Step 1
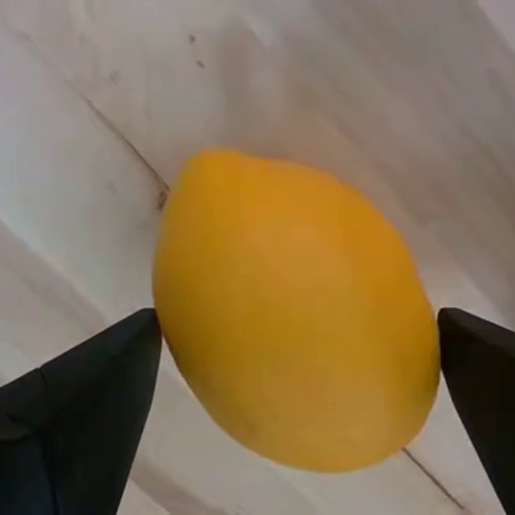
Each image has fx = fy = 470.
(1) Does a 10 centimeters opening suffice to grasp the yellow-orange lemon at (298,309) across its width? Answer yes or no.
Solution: Yes.
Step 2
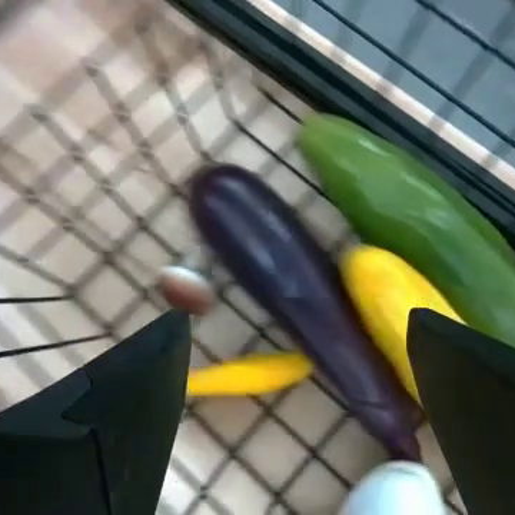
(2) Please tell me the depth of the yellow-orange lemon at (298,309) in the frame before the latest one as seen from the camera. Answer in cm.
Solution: About 8.9 centimeters.
